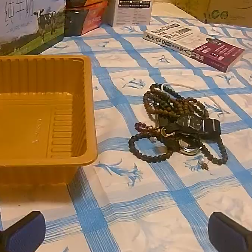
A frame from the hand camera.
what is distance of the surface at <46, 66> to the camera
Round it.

46 centimetres

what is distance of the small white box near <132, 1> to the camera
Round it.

80 centimetres

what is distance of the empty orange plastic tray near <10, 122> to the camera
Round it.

41 centimetres

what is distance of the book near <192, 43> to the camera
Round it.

74 centimetres

